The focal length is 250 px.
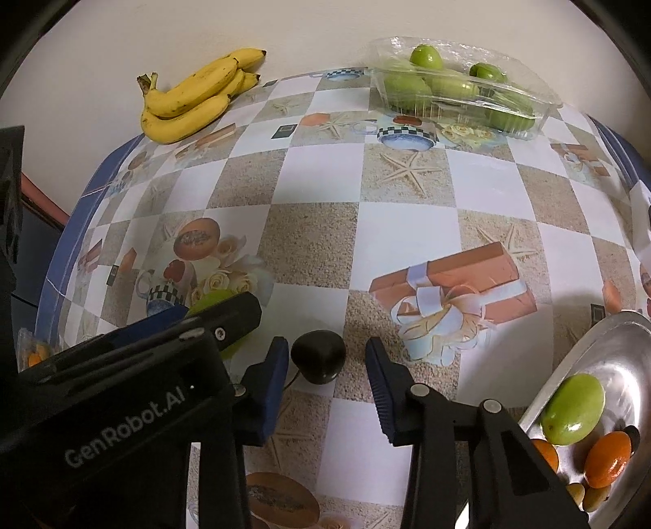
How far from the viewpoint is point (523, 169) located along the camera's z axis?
0.465ft

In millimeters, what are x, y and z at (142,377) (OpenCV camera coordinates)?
(-43, 23, 44)

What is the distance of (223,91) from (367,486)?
0.429 meters

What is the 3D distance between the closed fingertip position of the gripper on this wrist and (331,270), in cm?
4.6

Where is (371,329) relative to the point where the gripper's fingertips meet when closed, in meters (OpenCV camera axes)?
(0.024, -0.010, 0.001)

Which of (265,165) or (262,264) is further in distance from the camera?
(265,165)

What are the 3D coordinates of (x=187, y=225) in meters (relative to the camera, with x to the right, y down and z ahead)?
(-0.121, -0.048, 0.194)

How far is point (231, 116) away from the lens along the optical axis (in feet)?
0.852

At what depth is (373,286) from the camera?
0.138m

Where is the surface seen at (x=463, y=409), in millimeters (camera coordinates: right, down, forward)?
(44, 41, 63)

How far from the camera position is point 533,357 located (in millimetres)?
100

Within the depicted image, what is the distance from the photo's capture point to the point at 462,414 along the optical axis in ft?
0.200

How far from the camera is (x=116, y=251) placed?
0.218 m

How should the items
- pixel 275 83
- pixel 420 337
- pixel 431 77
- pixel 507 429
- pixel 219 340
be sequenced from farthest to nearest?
pixel 275 83, pixel 431 77, pixel 420 337, pixel 219 340, pixel 507 429

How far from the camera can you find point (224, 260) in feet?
0.557

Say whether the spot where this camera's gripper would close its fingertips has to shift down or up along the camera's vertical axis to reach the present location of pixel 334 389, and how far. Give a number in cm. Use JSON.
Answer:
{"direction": "down", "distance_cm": 2.1}

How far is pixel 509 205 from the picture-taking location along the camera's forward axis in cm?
13.4

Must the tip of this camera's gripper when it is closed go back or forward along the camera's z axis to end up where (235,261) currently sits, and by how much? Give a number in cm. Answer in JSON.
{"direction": "forward", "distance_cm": 3.8}

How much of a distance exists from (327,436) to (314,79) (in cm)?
37.5

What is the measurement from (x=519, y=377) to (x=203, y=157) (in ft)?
1.098

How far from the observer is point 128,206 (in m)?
0.244

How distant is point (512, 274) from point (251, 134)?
0.264 meters

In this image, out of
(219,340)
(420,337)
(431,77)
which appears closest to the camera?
(219,340)

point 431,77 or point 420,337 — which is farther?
point 431,77

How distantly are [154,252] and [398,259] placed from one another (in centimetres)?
21.0

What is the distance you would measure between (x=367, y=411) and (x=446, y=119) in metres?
0.242

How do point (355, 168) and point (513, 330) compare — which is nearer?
point (513, 330)
